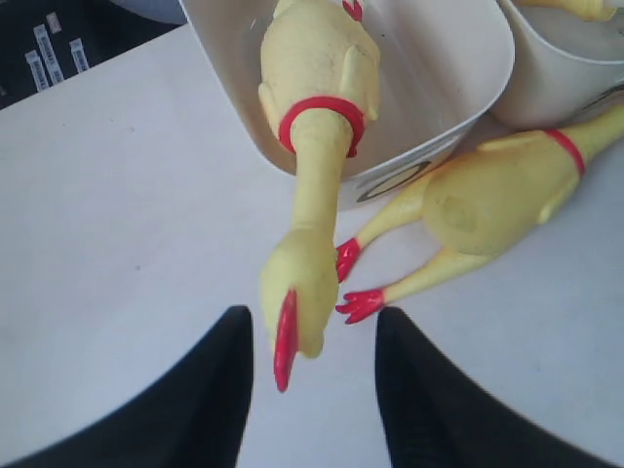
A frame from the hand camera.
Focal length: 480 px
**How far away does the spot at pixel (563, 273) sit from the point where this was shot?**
It's roughly 405 millimeters from the lens.

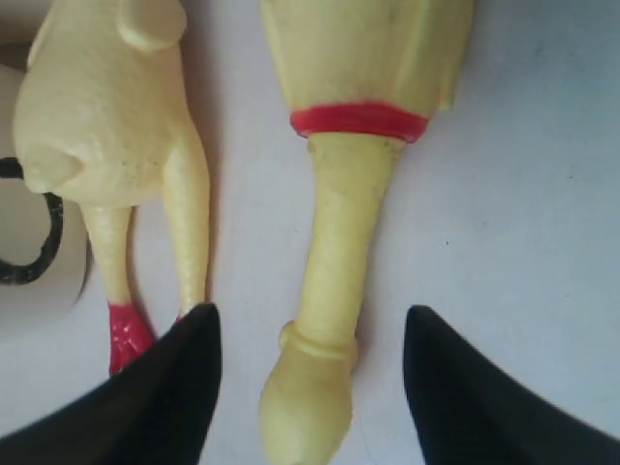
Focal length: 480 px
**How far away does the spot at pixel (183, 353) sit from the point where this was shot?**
It's roughly 91 millimeters from the lens.

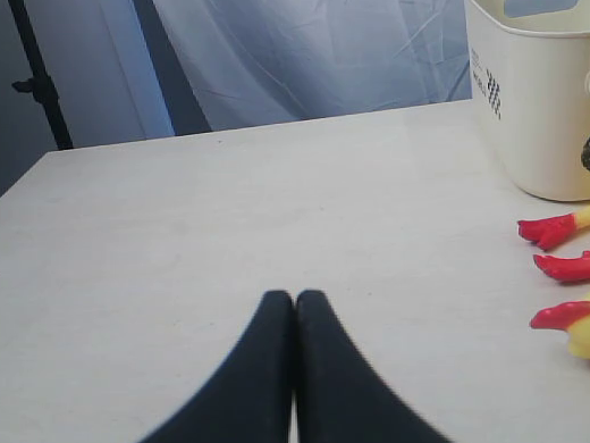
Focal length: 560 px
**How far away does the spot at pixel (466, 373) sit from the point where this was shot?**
It's roughly 341 millimeters from the lens.

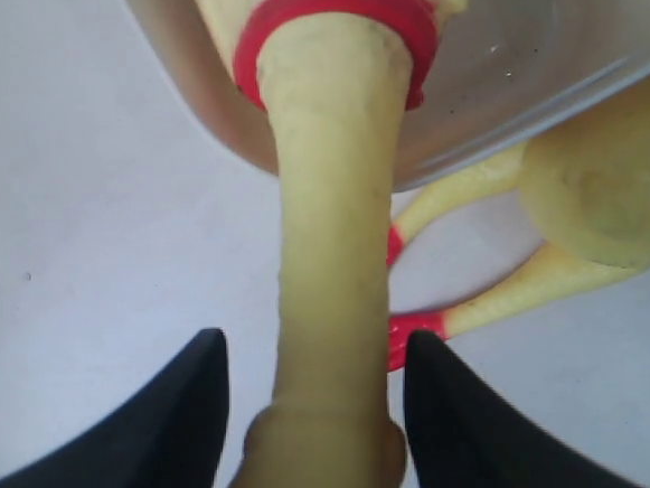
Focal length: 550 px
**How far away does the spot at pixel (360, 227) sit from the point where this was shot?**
It's roughly 105 millimeters from the lens.

